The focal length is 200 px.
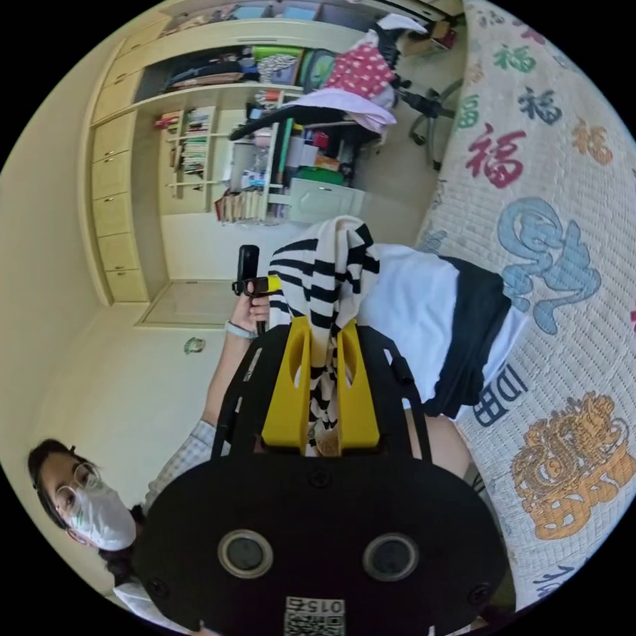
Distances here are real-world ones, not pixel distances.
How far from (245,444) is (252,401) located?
17 millimetres

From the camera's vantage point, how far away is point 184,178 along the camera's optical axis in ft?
5.284

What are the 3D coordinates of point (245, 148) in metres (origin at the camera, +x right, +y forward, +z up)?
(-0.723, 1.517, 1.704)

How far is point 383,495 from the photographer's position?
0.038 meters

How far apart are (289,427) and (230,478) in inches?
1.02

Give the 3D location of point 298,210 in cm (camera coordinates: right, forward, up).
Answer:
(-17.0, 162.2, 94.0)

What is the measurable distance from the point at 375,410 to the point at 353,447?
0.052 feet

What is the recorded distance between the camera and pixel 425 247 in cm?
31.0

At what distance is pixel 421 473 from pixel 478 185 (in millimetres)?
342

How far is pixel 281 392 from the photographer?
0.074 m

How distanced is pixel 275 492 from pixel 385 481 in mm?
30

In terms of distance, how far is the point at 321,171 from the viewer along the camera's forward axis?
1597 millimetres

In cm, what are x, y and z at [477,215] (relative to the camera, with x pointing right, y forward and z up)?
(22.1, 20.4, 14.4)

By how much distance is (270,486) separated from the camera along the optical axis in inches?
1.61

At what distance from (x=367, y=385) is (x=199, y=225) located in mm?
2611

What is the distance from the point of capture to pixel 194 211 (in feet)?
6.218

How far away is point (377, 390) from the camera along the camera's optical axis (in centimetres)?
7.3

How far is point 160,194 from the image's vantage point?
1648 mm
